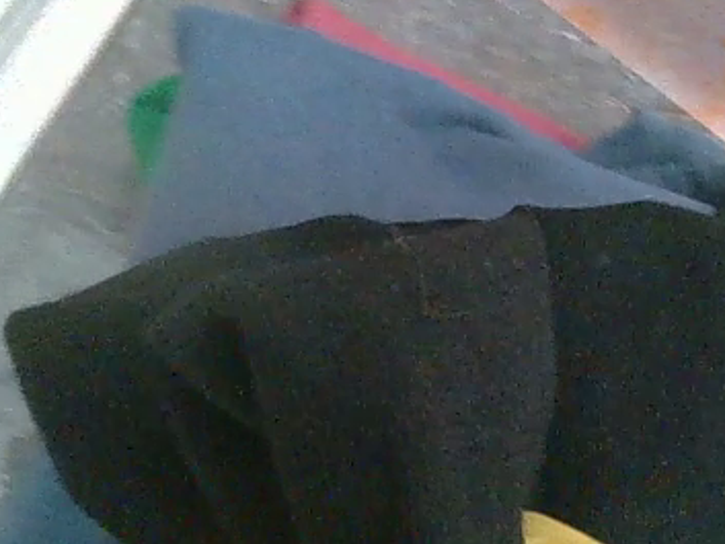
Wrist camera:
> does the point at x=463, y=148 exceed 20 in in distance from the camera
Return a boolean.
false
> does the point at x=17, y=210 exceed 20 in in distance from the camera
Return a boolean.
false
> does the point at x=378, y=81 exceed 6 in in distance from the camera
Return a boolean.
true
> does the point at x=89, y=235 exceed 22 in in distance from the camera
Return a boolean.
false
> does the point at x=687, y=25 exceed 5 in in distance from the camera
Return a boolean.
true
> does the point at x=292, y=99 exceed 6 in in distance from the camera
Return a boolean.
true
